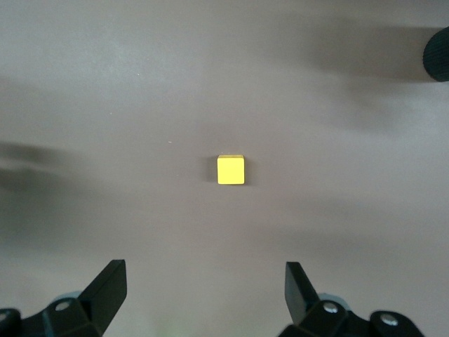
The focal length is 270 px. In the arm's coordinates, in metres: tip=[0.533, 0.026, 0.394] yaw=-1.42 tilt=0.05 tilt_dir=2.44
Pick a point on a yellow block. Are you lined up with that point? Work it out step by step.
Yellow block: at (229, 165)
Spot straight below the gripper: (226, 172)
Offset right in the picture ≈ 0.007 m
Offset up in the picture ≈ 0.014 m
Picture right, in the arm's axes = (cos(yaw), sin(yaw)) = (cos(-1.42), sin(-1.42)) = (0.150, -0.989)
Picture up, in the arm's axes = (-sin(yaw), cos(yaw)) = (0.989, 0.150)
Move = offset right * picture right + offset up * picture up = 0.007 * (0.150, -0.989) + 0.014 * (0.989, 0.150) = (0.015, -0.005) m
Target = tip + move = (0.533, 0.026) + (0.015, -0.005) = (0.548, 0.021) m
Distance to move = sqrt(0.015^2 + (-0.005)^2) = 0.016 m
Lined up (within 0.02 m)? 0.016 < 0.02, so yes
